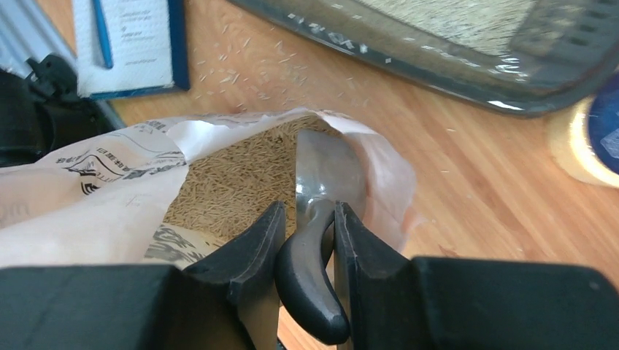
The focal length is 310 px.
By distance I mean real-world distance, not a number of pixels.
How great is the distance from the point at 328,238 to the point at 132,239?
0.075 metres

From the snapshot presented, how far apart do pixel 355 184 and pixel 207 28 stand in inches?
10.71

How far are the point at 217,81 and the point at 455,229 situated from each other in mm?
292

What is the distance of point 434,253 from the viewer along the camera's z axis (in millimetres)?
311

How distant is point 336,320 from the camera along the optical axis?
0.082 metres

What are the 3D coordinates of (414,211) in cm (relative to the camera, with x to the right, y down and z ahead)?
(10.8, 3.8, 31.2)

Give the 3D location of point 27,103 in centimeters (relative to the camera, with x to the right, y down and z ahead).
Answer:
(-23.7, -5.9, 26.3)

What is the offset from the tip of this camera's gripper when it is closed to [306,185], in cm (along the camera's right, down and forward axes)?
(0.6, -1.2, 1.1)

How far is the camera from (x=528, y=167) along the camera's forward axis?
0.292m

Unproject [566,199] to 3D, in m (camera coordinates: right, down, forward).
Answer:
(0.241, 0.024, 0.287)

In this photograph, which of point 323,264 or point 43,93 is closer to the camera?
point 323,264

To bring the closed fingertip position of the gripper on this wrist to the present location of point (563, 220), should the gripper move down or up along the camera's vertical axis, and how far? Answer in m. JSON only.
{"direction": "down", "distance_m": 0.026}

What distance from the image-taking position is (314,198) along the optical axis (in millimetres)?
156

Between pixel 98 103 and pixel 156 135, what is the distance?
9.75 inches

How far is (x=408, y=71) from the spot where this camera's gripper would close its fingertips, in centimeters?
16.0

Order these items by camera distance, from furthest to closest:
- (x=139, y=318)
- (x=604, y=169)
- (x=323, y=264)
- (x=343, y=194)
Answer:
(x=604, y=169), (x=343, y=194), (x=323, y=264), (x=139, y=318)

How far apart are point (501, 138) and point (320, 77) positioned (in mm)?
185

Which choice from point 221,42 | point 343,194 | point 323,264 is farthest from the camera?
point 221,42

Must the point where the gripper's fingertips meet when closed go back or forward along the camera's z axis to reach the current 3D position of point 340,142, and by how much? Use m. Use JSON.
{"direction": "forward", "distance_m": 0.033}

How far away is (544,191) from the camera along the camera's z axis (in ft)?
0.952

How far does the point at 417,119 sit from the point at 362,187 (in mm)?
165

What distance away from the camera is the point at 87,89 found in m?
0.332

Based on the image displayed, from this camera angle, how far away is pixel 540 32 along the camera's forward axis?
0.219 meters

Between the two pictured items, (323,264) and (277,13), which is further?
(277,13)

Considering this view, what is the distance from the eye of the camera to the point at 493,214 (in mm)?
299

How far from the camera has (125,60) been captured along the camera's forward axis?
32.0 centimetres
